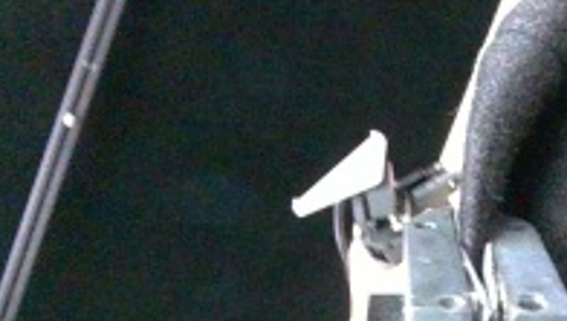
pixel (79, 166) further than 2.2 metres from cam
Return a boolean.

False

Looking at this photo, what's the depth of pixel (50, 172)?

1.25 metres.

For this image, determine the depth of pixel (131, 7).

1.25 metres.

How far does pixel (232, 218) lie from the point of view of this shot?

1.36 metres.

What is the Euclidean distance between pixel (232, 218) and pixel (258, 85)?

0.28 metres.

I'm wondering how far pixel (13, 15) is from pixel (50, 172).

0.27 metres.

distance pixel (79, 166) and pixel (148, 91)

0.19 metres.

